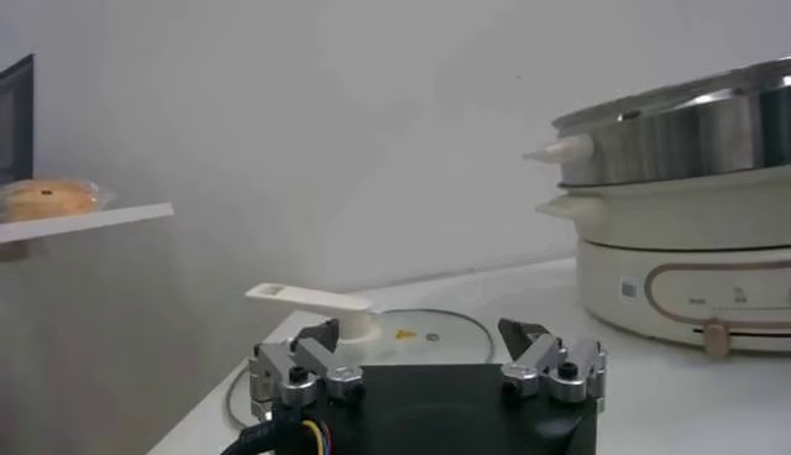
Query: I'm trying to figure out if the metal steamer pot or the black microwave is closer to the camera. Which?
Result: the metal steamer pot
